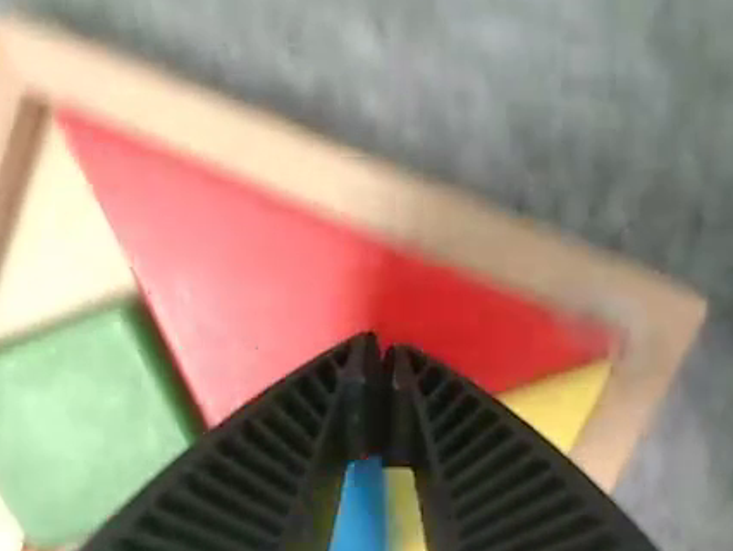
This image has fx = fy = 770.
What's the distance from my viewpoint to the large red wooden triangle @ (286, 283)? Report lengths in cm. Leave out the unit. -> 13
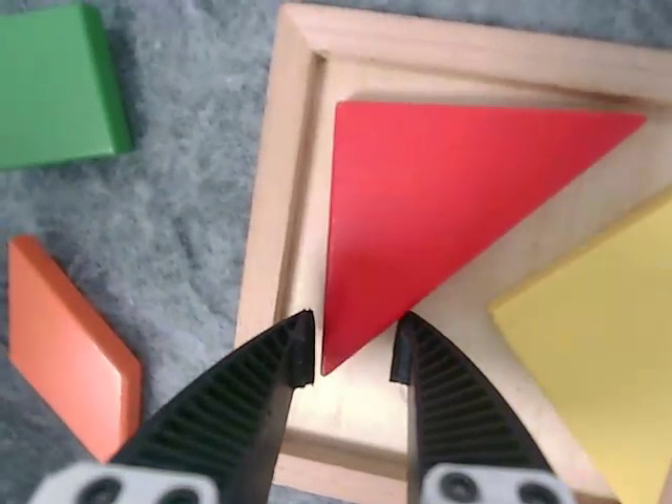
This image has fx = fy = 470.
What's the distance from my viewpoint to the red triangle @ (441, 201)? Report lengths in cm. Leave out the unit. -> 11
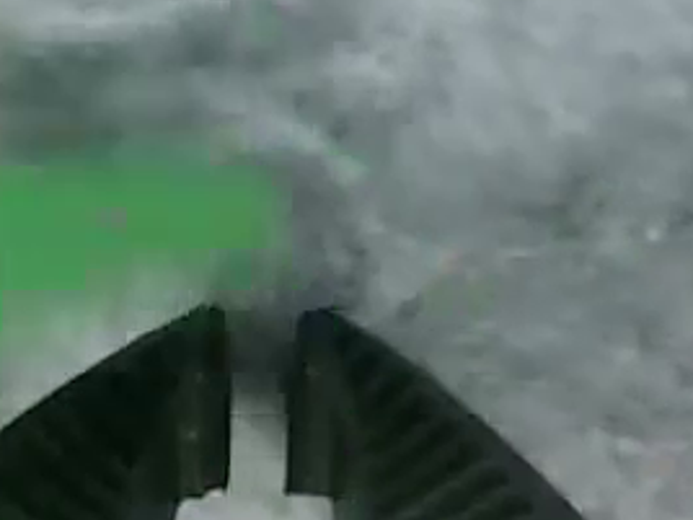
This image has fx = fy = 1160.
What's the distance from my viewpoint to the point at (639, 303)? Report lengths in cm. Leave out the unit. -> 12
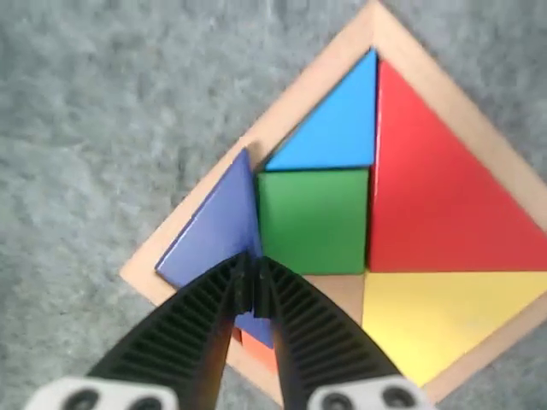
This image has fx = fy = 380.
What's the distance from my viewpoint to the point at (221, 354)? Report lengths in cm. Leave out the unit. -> 10
